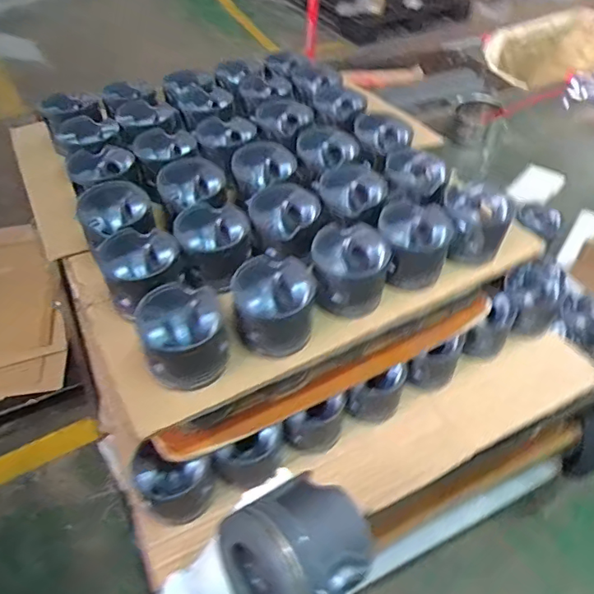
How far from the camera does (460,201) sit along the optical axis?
0.68 m

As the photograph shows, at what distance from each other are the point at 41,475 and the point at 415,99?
161.8 cm

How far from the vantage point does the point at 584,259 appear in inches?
37.38

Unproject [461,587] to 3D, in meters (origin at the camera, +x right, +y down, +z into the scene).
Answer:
(0.419, 0.737, 1.293)

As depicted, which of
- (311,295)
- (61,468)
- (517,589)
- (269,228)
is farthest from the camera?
(61,468)

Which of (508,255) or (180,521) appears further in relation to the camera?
(508,255)

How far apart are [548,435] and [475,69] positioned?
1.19 metres

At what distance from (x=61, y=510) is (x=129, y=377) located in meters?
1.09

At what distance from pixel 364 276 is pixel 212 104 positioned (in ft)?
1.58

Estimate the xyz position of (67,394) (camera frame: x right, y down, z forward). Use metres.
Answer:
(-0.733, 0.311, 1.621)

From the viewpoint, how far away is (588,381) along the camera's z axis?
728 mm

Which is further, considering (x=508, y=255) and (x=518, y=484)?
(x=518, y=484)

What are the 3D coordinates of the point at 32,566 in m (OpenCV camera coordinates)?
(-0.712, 0.726, 1.369)

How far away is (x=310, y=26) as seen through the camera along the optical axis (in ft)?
4.63

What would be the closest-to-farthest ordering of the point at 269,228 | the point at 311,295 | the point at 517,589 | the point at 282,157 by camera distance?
the point at 311,295, the point at 269,228, the point at 282,157, the point at 517,589

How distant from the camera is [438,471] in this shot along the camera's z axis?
64.7cm

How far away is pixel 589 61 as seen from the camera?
2.19 metres

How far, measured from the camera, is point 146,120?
31.72 inches

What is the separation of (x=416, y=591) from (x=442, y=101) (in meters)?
1.43

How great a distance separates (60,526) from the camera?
143.3 cm

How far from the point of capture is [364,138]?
773 mm

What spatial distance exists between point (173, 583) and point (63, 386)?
138.9 cm

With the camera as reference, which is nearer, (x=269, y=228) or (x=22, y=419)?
(x=269, y=228)
